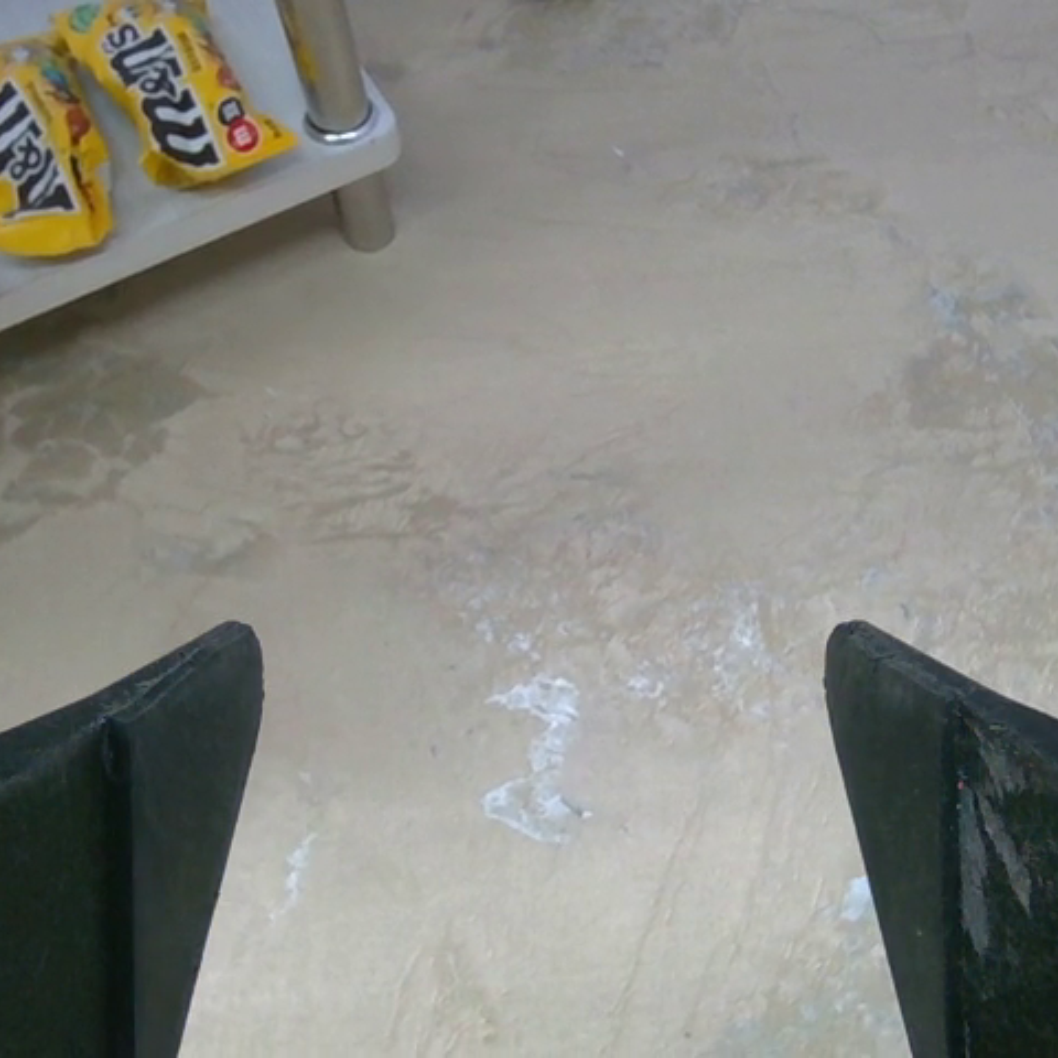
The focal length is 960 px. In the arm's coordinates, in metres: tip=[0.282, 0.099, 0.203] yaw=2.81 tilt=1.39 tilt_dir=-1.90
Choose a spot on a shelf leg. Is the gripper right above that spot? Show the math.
Shelf leg: at (331, 111)
Where the gripper would land: (575, 866)
Offset right in the image ≈ -0.090 m
Offset up in the image ≈ 0.273 m
Image right, in the arm's axes = (cos(yaw), sin(yaw)) = (cos(2.81), sin(2.81)) = (-0.946, 0.326)
Image up, in the arm's axes = (-sin(yaw), cos(yaw)) = (-0.326, -0.946)
Move = offset right × image right + offset up × image up = -0.090 × (-0.946, 0.326) + 0.273 × (-0.326, -0.946) = (-0.004, -0.288) m
Target = tip + move = (0.282, 0.099) + (-0.004, -0.288) = (0.278, -0.189) m
Distance to move = √((-0.004)² + (-0.288)²) = 0.288 m
Lined up (within 0.02 m)? 0.288 ≥ 0.02, so no
